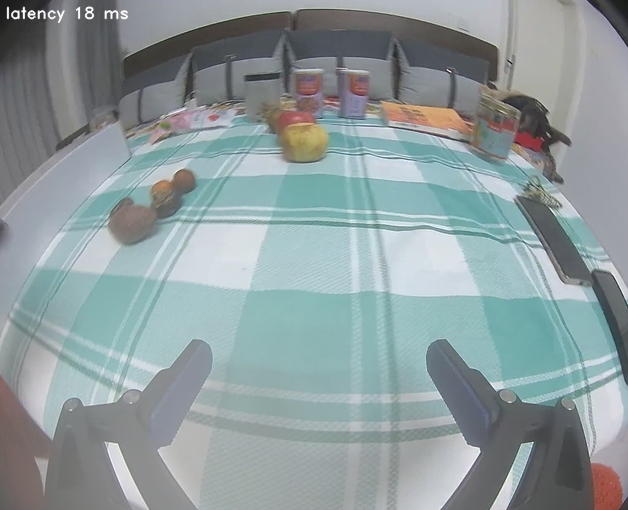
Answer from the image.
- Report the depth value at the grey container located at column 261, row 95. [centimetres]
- The distance between the lens and the grey container located at column 261, row 95 is 47.5 cm.
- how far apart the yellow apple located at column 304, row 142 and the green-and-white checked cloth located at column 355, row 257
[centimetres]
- In the real scene, the yellow apple located at column 304, row 142 and the green-and-white checked cloth located at column 355, row 257 are separated by 18.2 cm, point to point.
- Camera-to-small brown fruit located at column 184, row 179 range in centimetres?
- The range from the camera to the small brown fruit located at column 184, row 179 is 27.2 cm.
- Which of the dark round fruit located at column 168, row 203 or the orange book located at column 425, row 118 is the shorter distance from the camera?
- Checking the dark round fruit located at column 168, row 203 against the orange book located at column 425, row 118, the one with less depth is the dark round fruit.
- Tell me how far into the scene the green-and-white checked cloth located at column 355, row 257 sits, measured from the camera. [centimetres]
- The range from the camera to the green-and-white checked cloth located at column 355, row 257 is 19.9 cm.
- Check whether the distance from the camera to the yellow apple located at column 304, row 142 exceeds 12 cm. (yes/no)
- Yes
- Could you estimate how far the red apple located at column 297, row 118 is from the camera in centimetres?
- Relative to the camera, the red apple located at column 297, row 118 sits at a depth of 34.5 cm.
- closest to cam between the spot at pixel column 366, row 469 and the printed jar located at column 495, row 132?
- Comparing how far the spot at pixel column 366, row 469 and the printed jar located at column 495, row 132 are from the camera, the nearer is the spot at pixel column 366, row 469.
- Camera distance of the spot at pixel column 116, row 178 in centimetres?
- Seen from the camera, the spot at pixel column 116, row 178 lies at a depth of 36.6 cm.
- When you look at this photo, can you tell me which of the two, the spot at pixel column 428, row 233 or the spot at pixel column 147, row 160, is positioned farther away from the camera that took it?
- When the spot at pixel column 428, row 233 and the spot at pixel column 147, row 160 are compared by camera distance, the farther is the spot at pixel column 147, row 160.
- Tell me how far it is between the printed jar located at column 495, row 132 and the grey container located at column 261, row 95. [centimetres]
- Straight-line distance, the printed jar located at column 495, row 132 to the grey container located at column 261, row 95: 48.6 cm.
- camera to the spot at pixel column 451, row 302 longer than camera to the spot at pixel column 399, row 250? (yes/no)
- No
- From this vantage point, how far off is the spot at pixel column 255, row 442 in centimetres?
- The spot at pixel column 255, row 442 sits 10.3 cm from the camera.
